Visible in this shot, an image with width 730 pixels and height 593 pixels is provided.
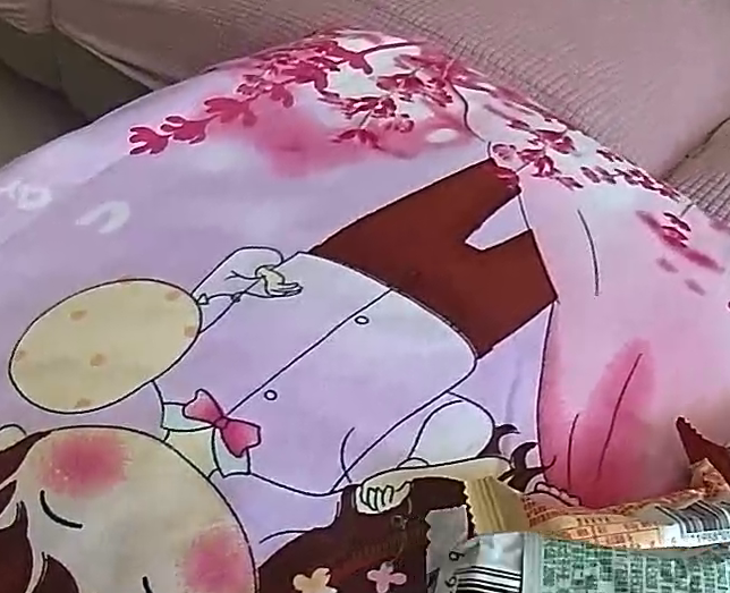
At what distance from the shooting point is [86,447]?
20.7cm

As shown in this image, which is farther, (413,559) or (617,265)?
(617,265)

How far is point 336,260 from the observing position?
269 mm

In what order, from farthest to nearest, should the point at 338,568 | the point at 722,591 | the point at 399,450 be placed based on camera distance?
the point at 399,450
the point at 338,568
the point at 722,591

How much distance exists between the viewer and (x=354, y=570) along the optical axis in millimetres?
195

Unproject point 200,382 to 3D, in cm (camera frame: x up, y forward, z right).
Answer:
(-2.5, 22.3, -5.4)

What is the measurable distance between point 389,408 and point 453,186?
128mm

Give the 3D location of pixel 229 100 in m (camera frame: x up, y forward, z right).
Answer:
(0.100, 0.341, -0.072)

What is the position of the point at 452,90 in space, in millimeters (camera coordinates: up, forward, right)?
(120, 391, 43)

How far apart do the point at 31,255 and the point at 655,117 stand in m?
0.42

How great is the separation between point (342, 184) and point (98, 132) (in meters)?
0.12

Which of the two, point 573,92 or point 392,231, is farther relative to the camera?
point 573,92

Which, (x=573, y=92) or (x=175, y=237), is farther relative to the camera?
(x=573, y=92)

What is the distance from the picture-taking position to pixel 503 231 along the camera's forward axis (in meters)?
0.30

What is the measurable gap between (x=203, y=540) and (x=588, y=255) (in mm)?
202

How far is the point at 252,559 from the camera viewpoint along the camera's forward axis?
7.65 inches

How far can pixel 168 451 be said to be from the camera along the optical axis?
0.683ft

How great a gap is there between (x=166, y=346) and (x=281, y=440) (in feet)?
0.18

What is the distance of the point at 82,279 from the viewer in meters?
0.25

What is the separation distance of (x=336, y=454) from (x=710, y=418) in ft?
0.49

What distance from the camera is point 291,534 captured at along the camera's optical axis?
0.657 feet

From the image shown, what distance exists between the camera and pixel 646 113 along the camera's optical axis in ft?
1.57

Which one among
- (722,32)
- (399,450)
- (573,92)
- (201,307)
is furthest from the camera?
(722,32)
